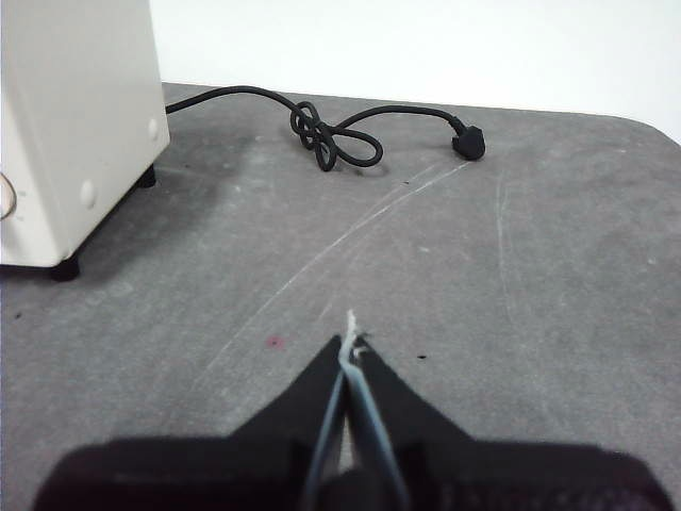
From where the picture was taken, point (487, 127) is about 0.649 m away.
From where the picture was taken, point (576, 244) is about 0.411 m away.
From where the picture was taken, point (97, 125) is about 0.318 m away.
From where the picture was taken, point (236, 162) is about 0.504 m away.
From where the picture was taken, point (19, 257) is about 0.282 m away.
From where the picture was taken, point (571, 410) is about 0.265 m away.
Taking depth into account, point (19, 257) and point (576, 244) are 0.408 m apart.
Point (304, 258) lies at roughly 0.368 m from the camera.
